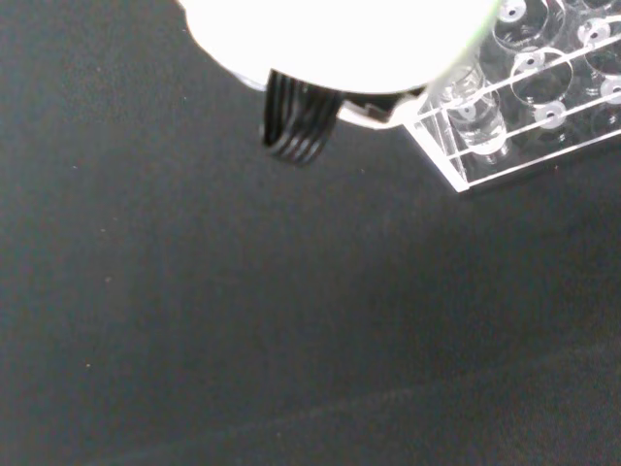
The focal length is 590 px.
Query: What distance separates point [88, 239] from the camera? A rough figure will do.
Result: 33 centimeters
Query: What distance separates point [43, 190] from the camera? A rough figure will do.
Result: 36 centimeters
Query: What distance separates point [576, 244] from the camera? A rough figure will do.
Result: 23 centimeters
